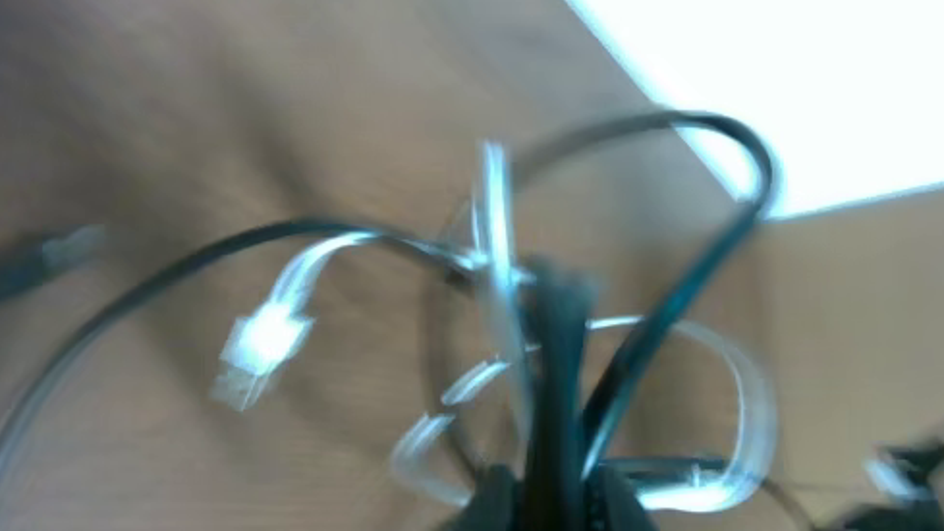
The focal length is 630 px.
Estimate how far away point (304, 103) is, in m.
0.27
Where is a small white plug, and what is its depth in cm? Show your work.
Location: (269, 333)
Edges: (229, 404), (284, 306)
Span in pixels = sqrt((284 - 229)^2 + (404 - 306)^2) = 112 px
Physical span ≈ 4.2 cm
Depth = focal length * physical span / span in pixels = 630 * 4.2 / 112 = 23.6 cm
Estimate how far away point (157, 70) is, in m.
0.22
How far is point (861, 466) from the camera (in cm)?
75.3
